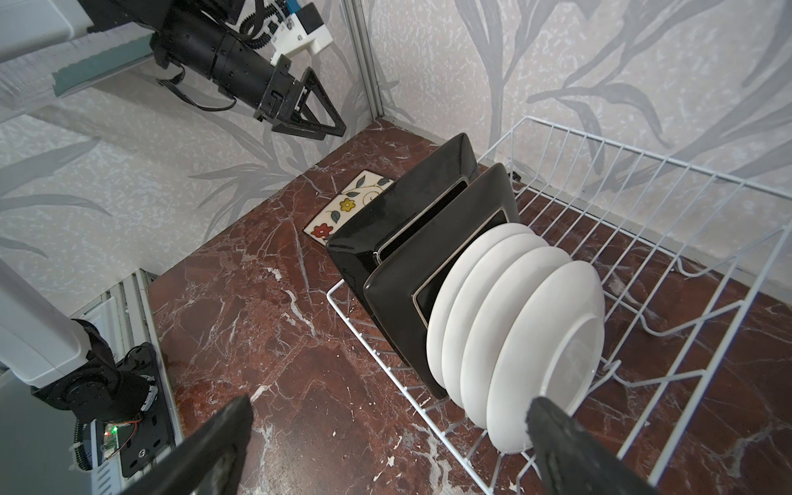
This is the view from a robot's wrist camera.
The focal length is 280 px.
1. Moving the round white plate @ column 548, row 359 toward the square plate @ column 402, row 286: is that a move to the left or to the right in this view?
Left
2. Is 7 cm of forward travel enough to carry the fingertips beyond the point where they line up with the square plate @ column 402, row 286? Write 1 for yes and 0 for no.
0
